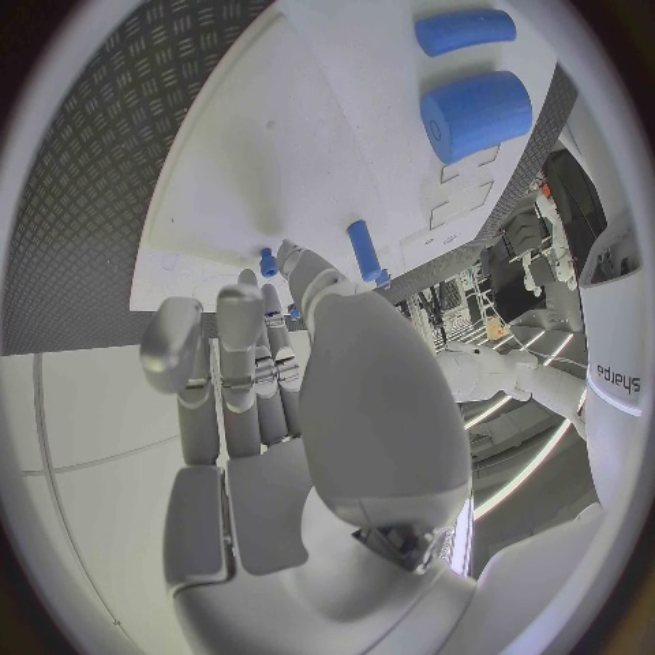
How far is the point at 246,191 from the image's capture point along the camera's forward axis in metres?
0.09

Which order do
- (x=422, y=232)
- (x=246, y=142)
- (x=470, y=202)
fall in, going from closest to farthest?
(x=246, y=142), (x=470, y=202), (x=422, y=232)

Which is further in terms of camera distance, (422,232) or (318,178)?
(422,232)

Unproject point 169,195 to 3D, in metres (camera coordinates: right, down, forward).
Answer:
(-0.079, -0.055, 0.067)

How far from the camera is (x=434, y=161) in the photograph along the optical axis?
0.10 meters

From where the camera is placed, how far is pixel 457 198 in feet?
0.42

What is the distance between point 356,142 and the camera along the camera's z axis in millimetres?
83

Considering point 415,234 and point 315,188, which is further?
point 415,234

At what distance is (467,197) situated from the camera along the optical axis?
0.13m

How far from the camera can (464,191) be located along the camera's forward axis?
0.405 ft

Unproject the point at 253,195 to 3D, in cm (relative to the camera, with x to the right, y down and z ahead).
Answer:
(-4.1, -6.3, 9.5)

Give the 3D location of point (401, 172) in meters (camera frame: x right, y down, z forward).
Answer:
(0.059, -0.090, 0.109)

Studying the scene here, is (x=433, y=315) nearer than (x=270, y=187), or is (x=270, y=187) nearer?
(x=270, y=187)

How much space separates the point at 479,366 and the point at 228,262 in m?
0.50

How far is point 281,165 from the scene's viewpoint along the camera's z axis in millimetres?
84

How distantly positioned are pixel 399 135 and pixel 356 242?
7.0 cm

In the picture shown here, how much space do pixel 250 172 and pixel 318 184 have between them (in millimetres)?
44

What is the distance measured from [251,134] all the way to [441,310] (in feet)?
2.88

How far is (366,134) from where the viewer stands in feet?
0.26

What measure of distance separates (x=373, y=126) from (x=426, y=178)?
7.0 cm

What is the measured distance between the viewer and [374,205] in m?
0.14

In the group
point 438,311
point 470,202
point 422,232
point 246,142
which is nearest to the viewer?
point 246,142
